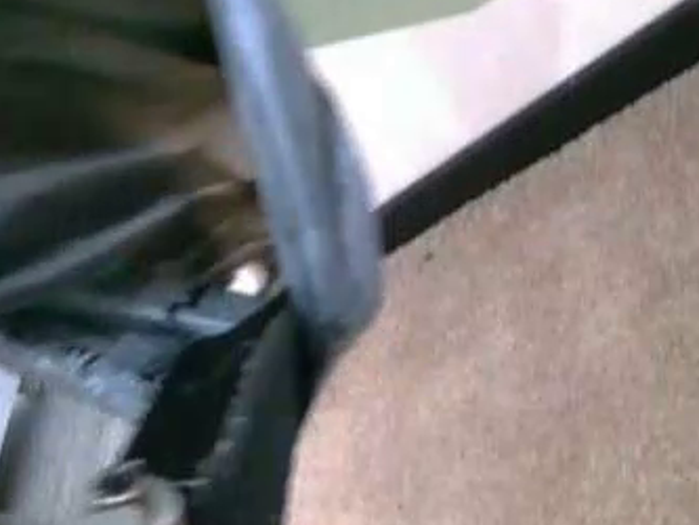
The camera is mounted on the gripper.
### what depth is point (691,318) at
20.0 inches.

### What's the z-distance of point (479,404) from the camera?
24.9 inches.

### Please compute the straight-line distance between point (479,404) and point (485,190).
7.5 inches.

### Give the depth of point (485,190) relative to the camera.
28.9 inches.

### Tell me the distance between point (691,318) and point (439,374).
10.1 inches.

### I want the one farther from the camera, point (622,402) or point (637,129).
Point (637,129).

